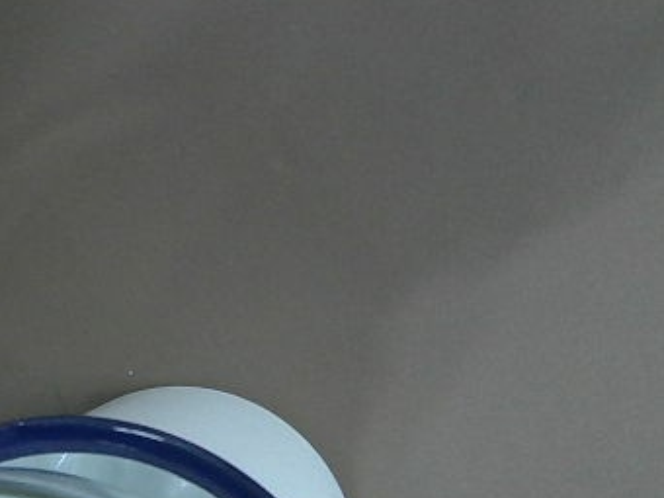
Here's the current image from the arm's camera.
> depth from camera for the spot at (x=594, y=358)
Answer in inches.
Around 9.8 inches.
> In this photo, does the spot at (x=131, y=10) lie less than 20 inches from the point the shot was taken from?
Yes.
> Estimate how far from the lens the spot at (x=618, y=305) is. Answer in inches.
Around 9.8 inches.
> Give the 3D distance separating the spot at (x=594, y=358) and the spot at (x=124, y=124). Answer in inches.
Around 5.7 inches.
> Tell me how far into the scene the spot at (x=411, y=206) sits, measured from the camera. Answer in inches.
Around 9.9 inches.
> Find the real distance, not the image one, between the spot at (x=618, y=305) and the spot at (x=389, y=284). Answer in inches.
Around 2.4 inches.
